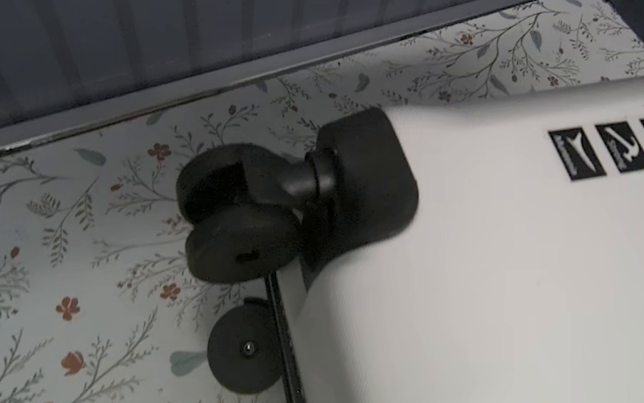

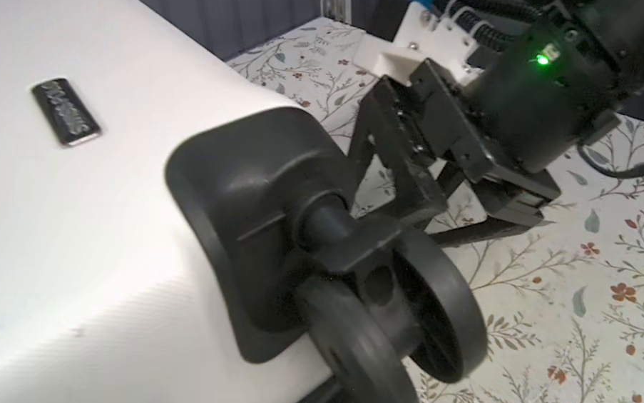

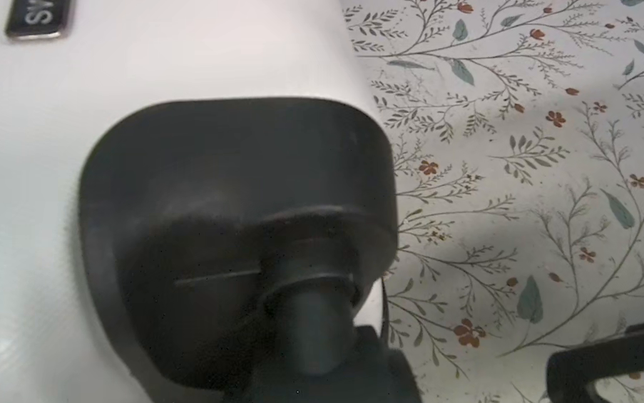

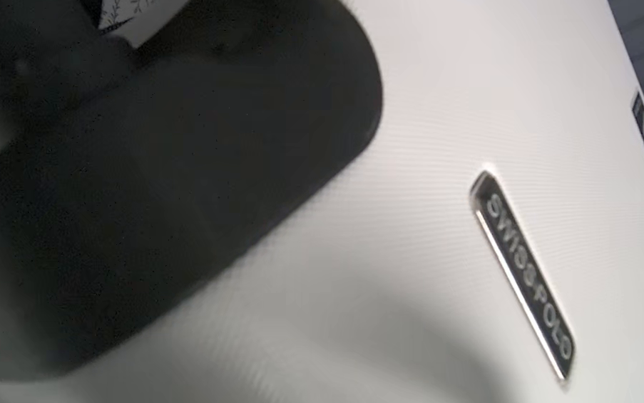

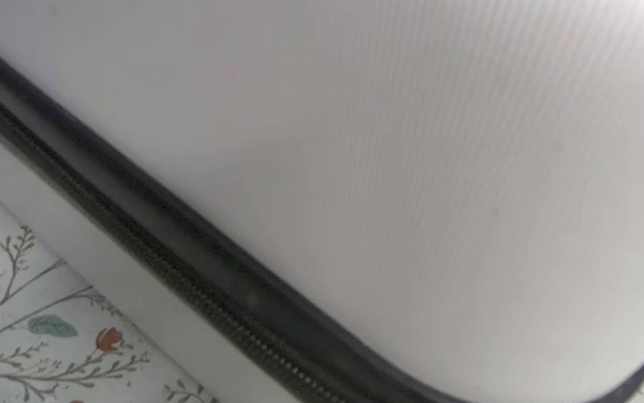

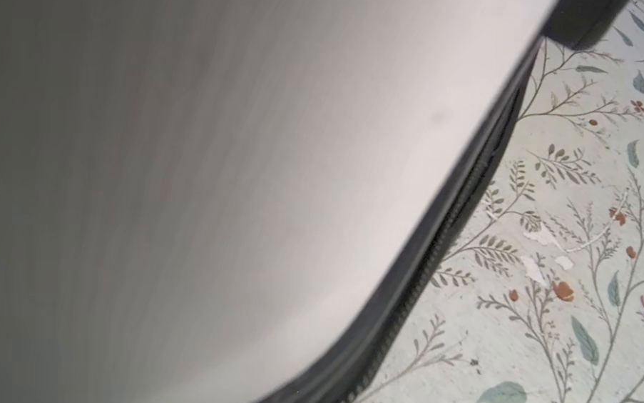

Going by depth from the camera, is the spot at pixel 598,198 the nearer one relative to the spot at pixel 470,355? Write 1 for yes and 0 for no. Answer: 0
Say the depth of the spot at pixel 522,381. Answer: 8.5 in
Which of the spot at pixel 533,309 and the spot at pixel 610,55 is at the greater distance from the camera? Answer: the spot at pixel 610,55
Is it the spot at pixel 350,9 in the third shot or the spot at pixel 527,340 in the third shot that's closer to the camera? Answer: the spot at pixel 527,340 in the third shot
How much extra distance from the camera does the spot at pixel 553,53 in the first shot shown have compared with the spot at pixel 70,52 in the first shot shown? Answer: 6.1 in
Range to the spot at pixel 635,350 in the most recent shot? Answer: 9.6 in
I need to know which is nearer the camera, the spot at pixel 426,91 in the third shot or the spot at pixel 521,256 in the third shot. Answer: the spot at pixel 521,256 in the third shot
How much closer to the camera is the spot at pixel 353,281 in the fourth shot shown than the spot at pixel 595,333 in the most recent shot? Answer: 5.9 in
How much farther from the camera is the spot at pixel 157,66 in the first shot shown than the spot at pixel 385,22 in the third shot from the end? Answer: 14.7 in
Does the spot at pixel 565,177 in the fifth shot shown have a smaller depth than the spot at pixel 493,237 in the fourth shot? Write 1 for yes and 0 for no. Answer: 1
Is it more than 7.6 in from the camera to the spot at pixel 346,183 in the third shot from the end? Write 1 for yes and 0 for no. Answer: 0
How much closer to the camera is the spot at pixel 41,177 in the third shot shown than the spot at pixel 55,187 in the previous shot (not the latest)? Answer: 2.0 in
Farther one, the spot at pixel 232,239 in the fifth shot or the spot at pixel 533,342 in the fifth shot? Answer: the spot at pixel 232,239 in the fifth shot
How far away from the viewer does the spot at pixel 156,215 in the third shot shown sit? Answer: 3.9 in
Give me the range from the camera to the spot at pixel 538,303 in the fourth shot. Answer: 4.7 in
